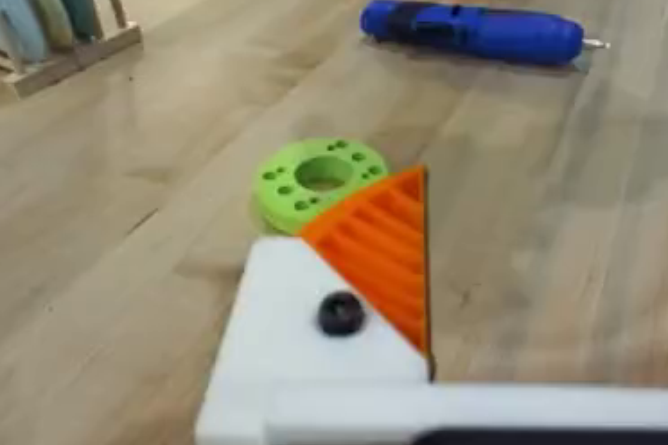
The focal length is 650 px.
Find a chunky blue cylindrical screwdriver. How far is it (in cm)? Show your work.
Position in the image: (521, 36)
Endpoints: (361, 19), (607, 46)
Span in pixels = sqrt((607 - 361)**2 + (46 - 19)**2) = 247 px
True span ~ 24.1 cm
Depth = focal length * true span / span in pixels = 650 * 24.1 / 247 = 63.4 cm
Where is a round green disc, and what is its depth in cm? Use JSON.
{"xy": [320, 169], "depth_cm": 45.1}
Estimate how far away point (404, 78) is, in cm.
58.0
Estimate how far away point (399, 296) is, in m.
0.146
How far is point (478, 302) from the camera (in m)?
0.375
